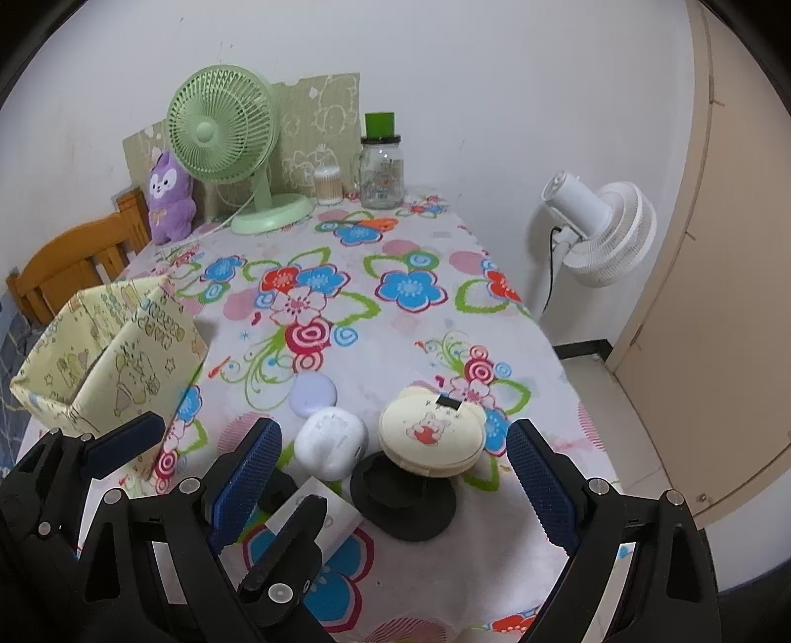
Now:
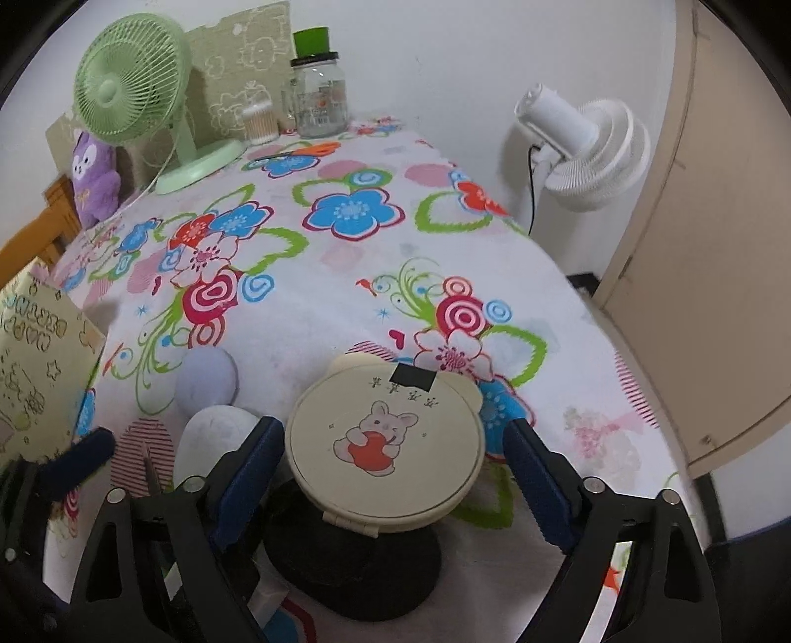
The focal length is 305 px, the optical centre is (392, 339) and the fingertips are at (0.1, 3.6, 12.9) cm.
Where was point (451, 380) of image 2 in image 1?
[470, 406]
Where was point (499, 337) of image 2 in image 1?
[501, 385]
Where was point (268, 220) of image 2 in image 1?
[347, 285]
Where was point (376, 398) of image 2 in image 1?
[428, 410]
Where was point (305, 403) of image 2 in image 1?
[389, 409]
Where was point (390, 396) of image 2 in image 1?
[436, 410]
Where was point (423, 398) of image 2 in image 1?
[454, 413]
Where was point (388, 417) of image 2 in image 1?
[434, 420]
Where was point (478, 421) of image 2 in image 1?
[483, 429]
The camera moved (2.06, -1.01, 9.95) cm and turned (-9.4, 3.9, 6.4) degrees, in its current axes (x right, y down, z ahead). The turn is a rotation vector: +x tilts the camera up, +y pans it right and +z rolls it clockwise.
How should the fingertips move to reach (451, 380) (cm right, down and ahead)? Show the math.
Same point in image 1: (470, 406)
Lens distortion: too large to triangulate
Depth by eye ≈ 13.1 cm
Right of the camera = (x - centre x) * depth / focal length = (451 - 392) * 13.1 / 305 = 2.5 cm
Down from the camera = (y - centre y) * depth / focal length = (380 - 339) * 13.1 / 305 = 1.8 cm
Offset = (right, down, depth) - fingertips = (2.5, 1.8, 13.1) - (0.1, 3.6, 12.9) = (2.4, -1.8, 0.2) cm
Between the fingers? maybe
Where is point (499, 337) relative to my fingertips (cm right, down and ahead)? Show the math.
Same point in image 1: (501, 385)
Lens distortion: too large to triangulate
Depth by eye ≈ 15.2 cm
Right of the camera ≈ 5.5 cm
Down from the camera ≈ -0.1 cm
Offset = (right, down, depth) - fingertips = (5.5, -0.1, 15.2) - (0.1, 3.6, 12.9) = (5.4, -3.7, 2.3) cm
Between the fingers? no
